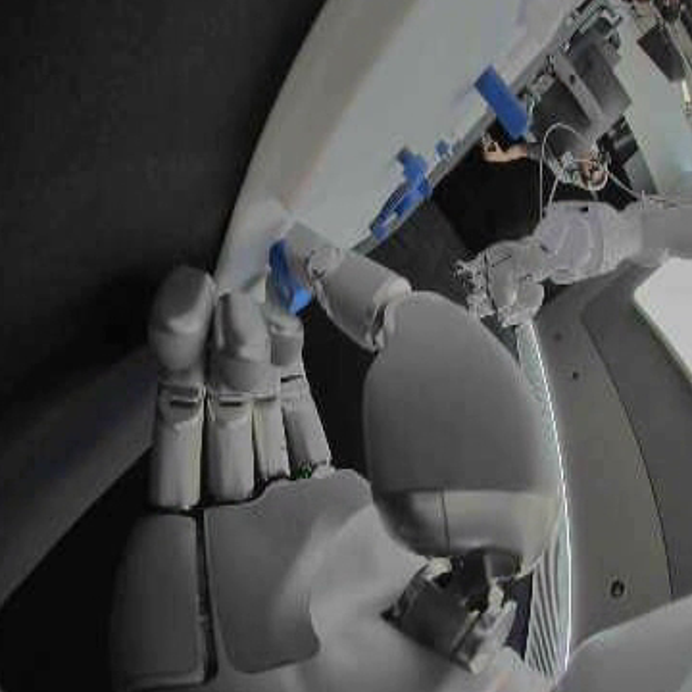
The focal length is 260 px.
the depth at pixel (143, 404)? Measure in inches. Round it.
About 5 in.
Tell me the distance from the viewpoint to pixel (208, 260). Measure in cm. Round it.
About 10 cm.
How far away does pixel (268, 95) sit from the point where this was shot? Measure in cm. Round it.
About 6 cm.
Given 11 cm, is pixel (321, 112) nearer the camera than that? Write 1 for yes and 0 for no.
1
